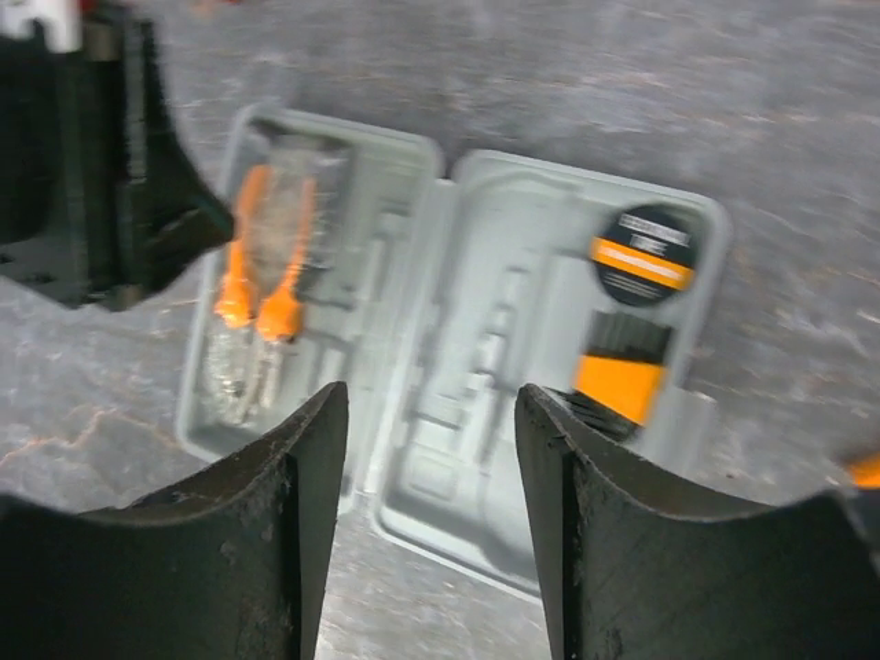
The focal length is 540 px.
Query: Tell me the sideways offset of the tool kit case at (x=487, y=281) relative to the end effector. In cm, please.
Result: Right 2.9cm.
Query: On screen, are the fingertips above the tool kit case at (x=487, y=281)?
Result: No.
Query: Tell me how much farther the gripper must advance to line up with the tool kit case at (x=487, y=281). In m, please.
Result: 0.111m.
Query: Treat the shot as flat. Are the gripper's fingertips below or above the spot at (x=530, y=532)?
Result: Above.
